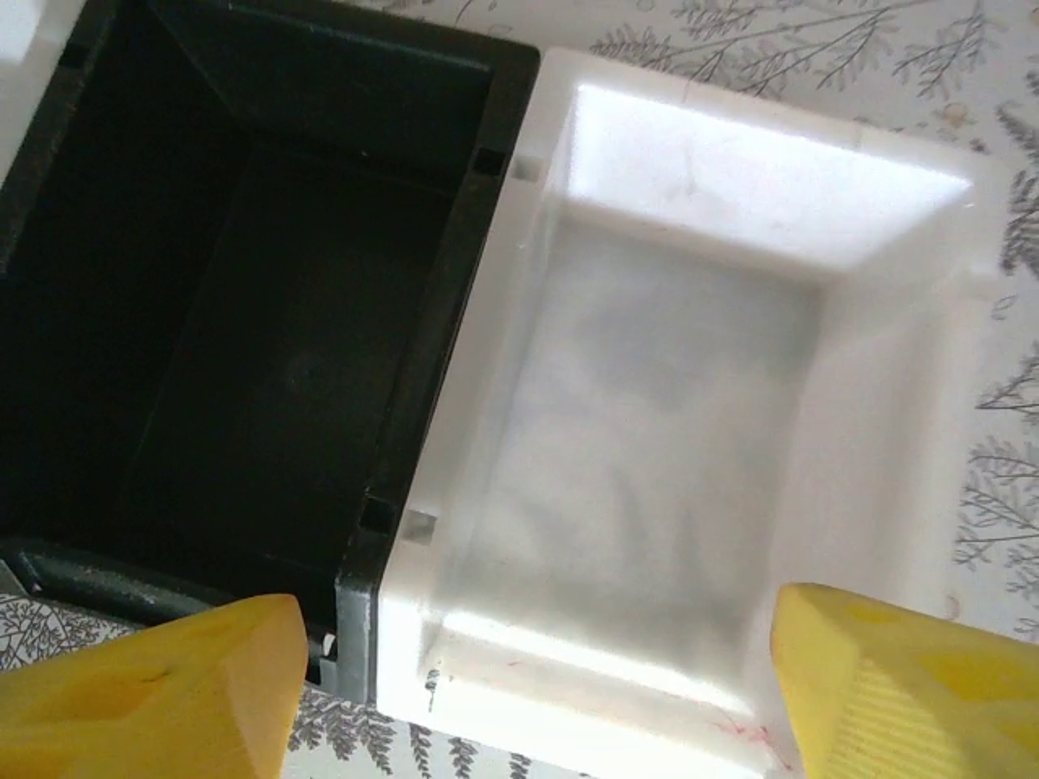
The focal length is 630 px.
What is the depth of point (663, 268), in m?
0.23
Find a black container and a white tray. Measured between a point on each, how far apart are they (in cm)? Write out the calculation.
Black container: at (250, 193), depth ≈ 23.7 cm
White tray: at (705, 398), depth ≈ 22.1 cm
Difference across the image ≈ 18.3 cm
Depth difference = 23.7 − 22.1 = 1.6 cm
Distance = √(difference across the image² + depth difference²) = √(18.3² + 1.6²) = 18.4 cm
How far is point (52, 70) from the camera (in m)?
0.16
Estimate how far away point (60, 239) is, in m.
0.17
